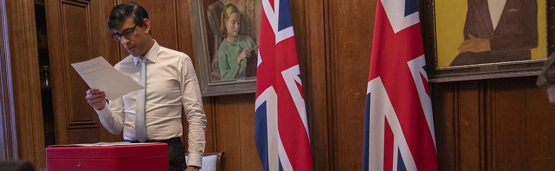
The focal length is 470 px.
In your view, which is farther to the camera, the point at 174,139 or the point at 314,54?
the point at 314,54

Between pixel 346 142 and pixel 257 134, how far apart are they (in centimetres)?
59

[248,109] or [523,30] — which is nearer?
[523,30]

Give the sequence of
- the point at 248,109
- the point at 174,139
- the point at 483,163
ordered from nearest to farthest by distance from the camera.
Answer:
the point at 174,139 → the point at 483,163 → the point at 248,109

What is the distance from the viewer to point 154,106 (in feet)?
7.25

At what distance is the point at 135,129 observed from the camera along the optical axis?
219 centimetres

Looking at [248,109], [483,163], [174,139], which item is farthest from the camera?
[248,109]

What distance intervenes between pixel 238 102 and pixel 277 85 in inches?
22.6

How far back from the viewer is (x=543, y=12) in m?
2.48

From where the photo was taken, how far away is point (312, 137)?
3.23 metres

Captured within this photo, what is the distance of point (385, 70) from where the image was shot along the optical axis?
275 cm

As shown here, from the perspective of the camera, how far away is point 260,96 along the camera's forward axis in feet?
10.1

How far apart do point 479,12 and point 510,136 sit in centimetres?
71

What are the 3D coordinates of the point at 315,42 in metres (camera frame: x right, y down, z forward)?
(0.25, -0.29, 3.18)

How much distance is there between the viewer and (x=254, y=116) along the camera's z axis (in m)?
3.31

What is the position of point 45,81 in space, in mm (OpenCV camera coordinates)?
(-1648, -31, 3374)

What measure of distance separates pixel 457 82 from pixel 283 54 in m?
1.06

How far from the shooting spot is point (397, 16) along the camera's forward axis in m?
2.70

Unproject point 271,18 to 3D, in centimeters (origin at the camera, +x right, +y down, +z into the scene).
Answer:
(-4, -44, 309)

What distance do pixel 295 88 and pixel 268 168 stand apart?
0.55 m

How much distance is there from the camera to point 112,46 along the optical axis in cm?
370

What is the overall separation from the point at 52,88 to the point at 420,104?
2.45 meters

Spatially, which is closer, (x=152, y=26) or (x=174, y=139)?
(x=174, y=139)
